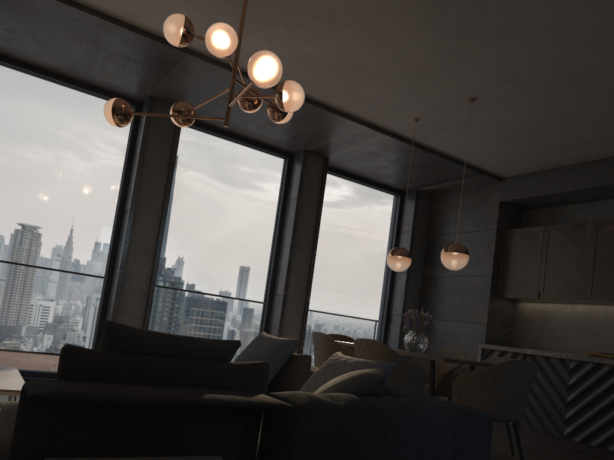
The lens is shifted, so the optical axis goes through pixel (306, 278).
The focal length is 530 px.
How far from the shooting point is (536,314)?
21.4 ft

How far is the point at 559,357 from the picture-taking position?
5.55 m

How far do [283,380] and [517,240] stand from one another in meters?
4.31

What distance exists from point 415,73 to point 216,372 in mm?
3391

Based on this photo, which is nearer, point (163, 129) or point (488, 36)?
point (488, 36)

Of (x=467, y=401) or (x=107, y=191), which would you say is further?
(x=107, y=191)

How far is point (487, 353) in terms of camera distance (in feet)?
20.7

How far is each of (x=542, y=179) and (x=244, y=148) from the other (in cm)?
354

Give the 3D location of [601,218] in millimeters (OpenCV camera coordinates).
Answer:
(3354, -679, 6026)

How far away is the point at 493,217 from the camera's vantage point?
6.70 m

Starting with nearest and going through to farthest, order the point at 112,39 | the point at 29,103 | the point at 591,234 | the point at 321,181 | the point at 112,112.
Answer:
the point at 112,112
the point at 112,39
the point at 29,103
the point at 591,234
the point at 321,181

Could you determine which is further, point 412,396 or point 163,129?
point 163,129

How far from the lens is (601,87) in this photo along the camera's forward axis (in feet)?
13.8

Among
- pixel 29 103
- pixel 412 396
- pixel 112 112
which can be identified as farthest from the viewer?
pixel 29 103

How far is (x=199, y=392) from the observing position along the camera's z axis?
182cm

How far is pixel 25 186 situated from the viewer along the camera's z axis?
511cm

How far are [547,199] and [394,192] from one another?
2091mm

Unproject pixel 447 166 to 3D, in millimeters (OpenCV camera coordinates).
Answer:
(1691, -1352, 6369)

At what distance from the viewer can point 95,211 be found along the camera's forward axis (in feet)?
17.9

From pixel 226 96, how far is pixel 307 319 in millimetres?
2948

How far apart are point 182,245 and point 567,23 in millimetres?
4184

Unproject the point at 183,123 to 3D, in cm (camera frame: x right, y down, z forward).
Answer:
(-91, -116, 393)

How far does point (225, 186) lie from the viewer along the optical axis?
6236 mm
